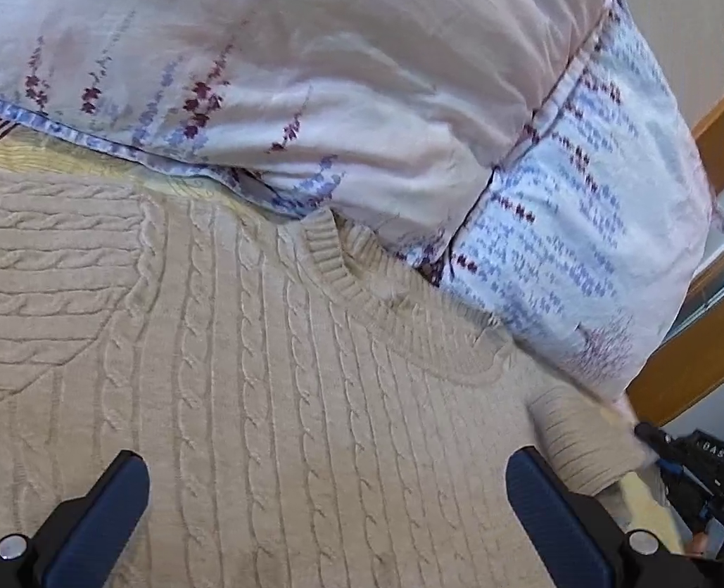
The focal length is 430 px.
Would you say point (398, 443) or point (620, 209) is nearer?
point (398, 443)

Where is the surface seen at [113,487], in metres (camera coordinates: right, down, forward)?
(-0.057, 0.044, 0.080)

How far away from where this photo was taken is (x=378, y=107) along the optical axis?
0.26 meters

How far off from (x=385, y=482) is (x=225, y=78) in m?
0.23

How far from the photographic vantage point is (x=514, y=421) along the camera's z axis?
312 millimetres

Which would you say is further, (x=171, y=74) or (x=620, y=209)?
(x=620, y=209)

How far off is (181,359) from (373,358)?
0.388 feet

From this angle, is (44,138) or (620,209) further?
(620,209)

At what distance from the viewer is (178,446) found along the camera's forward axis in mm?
137

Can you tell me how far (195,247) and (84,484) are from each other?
0.438ft

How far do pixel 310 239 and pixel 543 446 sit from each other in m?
0.24

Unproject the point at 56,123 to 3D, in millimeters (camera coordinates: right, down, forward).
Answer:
(-184, -112, 203)

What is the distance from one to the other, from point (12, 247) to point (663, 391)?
6.352ft

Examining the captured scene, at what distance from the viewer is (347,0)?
0.657 ft

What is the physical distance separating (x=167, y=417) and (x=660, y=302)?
20.39 inches

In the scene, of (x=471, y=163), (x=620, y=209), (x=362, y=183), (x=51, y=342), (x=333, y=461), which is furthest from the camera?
(x=620, y=209)

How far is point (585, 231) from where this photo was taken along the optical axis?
35.7cm

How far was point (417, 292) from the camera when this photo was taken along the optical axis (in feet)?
1.09

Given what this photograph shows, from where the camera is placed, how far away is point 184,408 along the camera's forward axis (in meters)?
0.15

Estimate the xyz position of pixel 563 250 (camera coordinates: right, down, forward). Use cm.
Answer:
(18.4, -4.2, 36.5)

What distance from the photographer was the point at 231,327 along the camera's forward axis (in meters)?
0.19

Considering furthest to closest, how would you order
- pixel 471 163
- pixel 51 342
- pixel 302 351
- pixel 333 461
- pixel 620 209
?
1. pixel 620 209
2. pixel 471 163
3. pixel 302 351
4. pixel 333 461
5. pixel 51 342

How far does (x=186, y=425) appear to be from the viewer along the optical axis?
144mm
